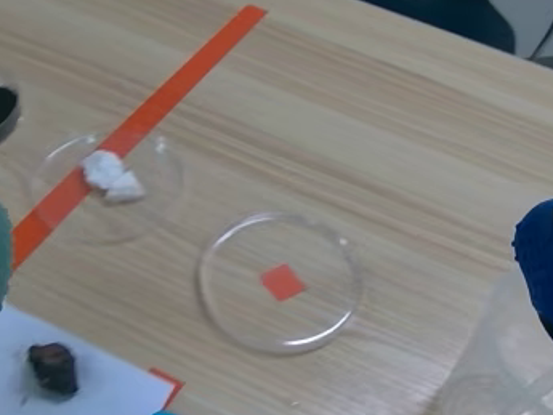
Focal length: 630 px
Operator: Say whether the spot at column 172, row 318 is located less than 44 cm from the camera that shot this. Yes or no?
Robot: Yes
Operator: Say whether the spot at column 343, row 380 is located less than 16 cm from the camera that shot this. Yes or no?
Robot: No
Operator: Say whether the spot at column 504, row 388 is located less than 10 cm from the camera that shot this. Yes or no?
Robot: No
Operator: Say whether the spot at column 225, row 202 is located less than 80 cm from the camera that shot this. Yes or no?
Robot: Yes
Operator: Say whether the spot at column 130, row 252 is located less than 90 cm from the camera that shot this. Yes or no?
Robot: Yes
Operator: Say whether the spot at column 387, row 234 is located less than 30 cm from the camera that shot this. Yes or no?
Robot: No
